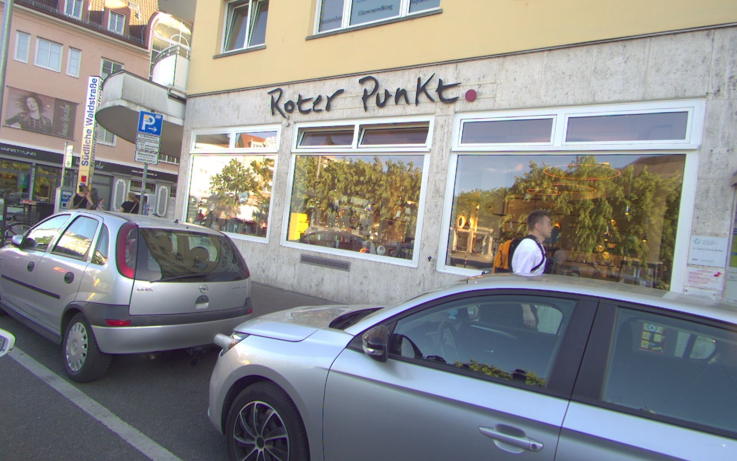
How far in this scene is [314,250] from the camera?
783 cm

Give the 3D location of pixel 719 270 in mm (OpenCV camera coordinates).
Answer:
(4253, 344, 4617)

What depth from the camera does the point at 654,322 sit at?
1525 millimetres

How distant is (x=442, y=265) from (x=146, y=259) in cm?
444

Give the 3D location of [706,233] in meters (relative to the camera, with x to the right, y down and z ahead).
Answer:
(4.16, -0.09, 4.69)

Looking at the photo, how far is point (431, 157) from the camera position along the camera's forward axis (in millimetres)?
6552

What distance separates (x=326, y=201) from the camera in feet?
65.7

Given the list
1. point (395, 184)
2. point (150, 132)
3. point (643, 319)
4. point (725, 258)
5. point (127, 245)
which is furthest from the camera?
point (395, 184)

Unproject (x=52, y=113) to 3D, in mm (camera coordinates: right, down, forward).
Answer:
(-18310, -7062, 21803)

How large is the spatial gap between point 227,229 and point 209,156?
194 centimetres

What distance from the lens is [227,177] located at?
11.2 metres

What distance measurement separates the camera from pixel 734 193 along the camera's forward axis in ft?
15.0

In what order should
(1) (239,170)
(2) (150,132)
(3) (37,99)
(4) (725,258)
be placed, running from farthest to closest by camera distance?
(3) (37,99) > (1) (239,170) > (2) (150,132) > (4) (725,258)

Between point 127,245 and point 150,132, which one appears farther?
point 150,132

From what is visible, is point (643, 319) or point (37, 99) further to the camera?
point (37, 99)

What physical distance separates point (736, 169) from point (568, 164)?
2.10m

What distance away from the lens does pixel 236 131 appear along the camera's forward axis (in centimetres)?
924

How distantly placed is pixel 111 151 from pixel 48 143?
302cm

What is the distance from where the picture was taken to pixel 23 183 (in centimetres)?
2573

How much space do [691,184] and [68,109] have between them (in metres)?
28.7

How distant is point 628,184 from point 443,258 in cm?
877

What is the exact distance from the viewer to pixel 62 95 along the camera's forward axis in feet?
72.2

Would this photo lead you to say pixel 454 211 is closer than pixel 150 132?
Yes
